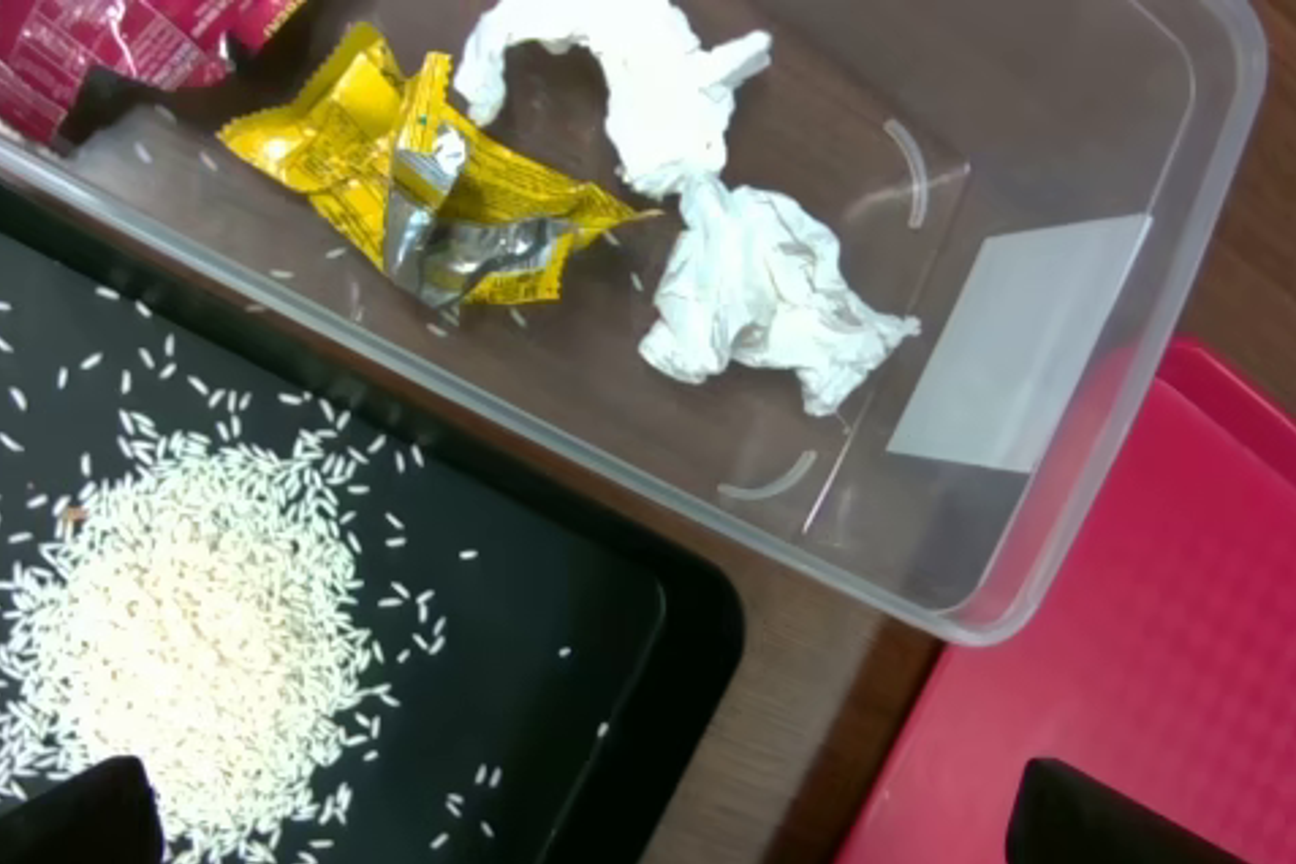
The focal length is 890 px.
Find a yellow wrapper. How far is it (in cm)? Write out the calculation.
Pixel: (465, 218)
Endpoints: (310, 80), (562, 280)
Span in pixels = sqrt((562 - 310)^2 + (280 - 80)^2) = 322 px
Physical span ≈ 8.9 cm
Depth = focal length * physical span / span in pixels = 890 * 8.9 / 322 = 24.6 cm
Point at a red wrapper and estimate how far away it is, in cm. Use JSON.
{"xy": [25, 44], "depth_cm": 21.4}
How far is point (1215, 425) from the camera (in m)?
0.36
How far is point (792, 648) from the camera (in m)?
0.32
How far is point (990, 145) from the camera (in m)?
0.30
